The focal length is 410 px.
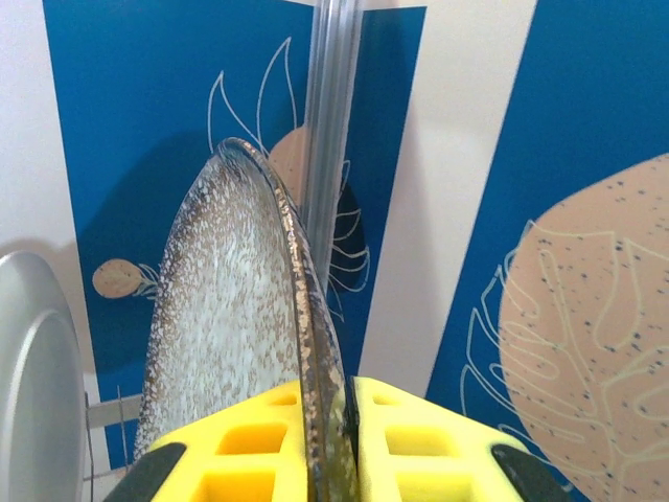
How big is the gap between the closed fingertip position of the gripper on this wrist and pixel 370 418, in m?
0.024

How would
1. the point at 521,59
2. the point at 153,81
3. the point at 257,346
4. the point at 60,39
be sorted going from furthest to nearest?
the point at 153,81 > the point at 60,39 > the point at 521,59 > the point at 257,346

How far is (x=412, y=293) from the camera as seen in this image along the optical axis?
41.2 cm

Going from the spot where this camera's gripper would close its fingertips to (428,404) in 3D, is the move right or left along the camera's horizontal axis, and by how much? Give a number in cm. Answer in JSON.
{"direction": "right", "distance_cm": 1.7}

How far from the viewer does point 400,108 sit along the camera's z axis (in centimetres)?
40.0

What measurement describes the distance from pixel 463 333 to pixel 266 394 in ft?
1.004

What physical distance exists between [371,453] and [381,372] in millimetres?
429

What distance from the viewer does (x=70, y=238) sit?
42.9 centimetres

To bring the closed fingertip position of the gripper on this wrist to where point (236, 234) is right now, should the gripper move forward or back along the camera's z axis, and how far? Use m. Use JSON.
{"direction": "forward", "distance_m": 0.074}

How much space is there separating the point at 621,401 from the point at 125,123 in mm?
470

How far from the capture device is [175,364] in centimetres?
23.9

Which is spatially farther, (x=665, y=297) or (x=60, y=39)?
(x=60, y=39)

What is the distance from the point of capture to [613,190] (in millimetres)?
242

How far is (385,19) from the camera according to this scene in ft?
1.331

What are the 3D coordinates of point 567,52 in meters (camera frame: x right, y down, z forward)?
(0.148, -0.125, 0.257)

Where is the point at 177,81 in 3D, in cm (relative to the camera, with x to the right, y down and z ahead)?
(-15.8, -17.3, 41.6)

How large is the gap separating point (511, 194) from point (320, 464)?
0.939ft

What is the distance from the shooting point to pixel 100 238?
442mm

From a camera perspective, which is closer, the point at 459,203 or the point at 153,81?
the point at 459,203

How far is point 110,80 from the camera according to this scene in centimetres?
38.9

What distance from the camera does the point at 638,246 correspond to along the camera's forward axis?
23.3 centimetres

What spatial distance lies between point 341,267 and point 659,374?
0.349 m

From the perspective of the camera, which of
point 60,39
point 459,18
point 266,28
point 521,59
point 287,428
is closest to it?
point 287,428

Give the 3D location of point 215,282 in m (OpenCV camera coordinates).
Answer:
(-0.054, 0.015, 0.192)

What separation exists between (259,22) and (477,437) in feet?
1.522

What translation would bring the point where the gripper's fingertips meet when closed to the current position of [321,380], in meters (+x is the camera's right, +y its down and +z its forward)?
(-0.003, -0.013, -0.028)

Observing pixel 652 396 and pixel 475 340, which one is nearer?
pixel 652 396
